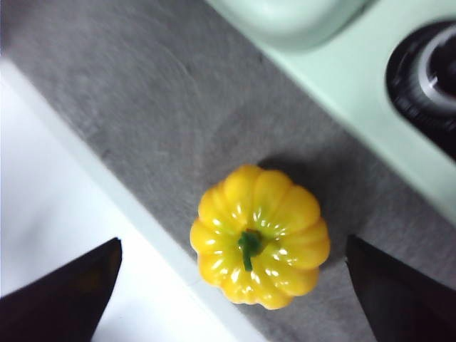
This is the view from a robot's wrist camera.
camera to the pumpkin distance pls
Roughly 17.7 centimetres
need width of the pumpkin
Roughly 7.7 centimetres
